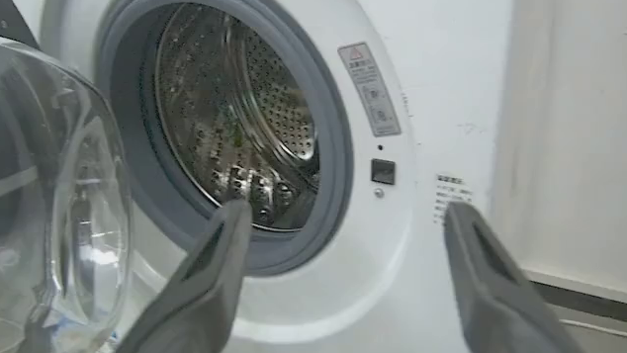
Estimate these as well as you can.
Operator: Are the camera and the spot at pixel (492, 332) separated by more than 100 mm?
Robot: No.
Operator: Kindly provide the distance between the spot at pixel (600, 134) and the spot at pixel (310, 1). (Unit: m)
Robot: 0.618
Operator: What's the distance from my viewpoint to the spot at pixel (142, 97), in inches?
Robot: 24.5
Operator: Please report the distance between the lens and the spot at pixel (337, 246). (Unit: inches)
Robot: 19.0
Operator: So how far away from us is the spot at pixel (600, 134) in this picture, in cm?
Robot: 78.1
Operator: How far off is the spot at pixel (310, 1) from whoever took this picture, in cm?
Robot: 39.7
